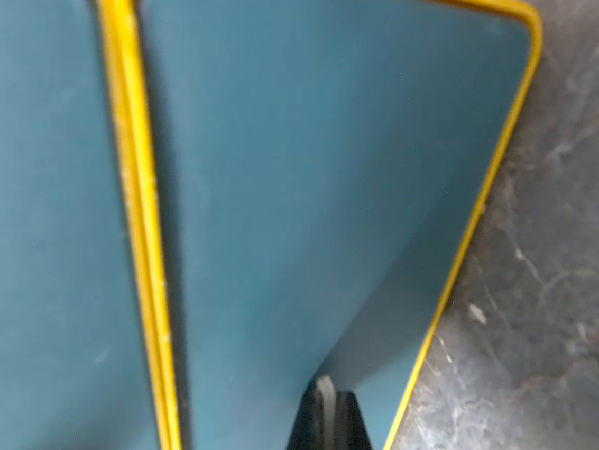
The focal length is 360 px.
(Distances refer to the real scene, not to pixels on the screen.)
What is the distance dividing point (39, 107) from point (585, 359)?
9.7cm

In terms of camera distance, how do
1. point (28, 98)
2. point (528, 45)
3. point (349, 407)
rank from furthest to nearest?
point (349, 407) > point (528, 45) > point (28, 98)

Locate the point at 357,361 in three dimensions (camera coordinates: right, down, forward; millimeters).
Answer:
(15, 33, 93)

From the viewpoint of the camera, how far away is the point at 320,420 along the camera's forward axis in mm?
83

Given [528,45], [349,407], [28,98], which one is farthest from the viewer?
[349,407]

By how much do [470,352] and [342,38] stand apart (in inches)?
3.25

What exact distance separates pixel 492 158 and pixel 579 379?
0.149 ft

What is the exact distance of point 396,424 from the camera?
0.402ft

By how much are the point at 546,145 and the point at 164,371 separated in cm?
8.5

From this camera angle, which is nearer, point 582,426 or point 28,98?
point 28,98

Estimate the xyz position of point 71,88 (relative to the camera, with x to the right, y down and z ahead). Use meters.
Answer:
(-0.026, -0.015, 0.044)

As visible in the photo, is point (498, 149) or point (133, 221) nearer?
point (133, 221)

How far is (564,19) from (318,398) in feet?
0.311

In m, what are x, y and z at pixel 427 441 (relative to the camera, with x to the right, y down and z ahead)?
(0.042, 0.066, 0.116)

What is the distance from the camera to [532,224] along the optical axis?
0.073 meters

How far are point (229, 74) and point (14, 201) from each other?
3.0cm

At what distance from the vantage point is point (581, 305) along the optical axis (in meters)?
0.065

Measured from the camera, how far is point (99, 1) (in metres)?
0.041

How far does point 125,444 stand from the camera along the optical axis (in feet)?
0.245

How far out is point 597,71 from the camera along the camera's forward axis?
59mm

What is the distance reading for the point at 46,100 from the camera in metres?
0.044

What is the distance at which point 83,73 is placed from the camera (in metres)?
0.044

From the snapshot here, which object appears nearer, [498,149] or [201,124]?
[201,124]
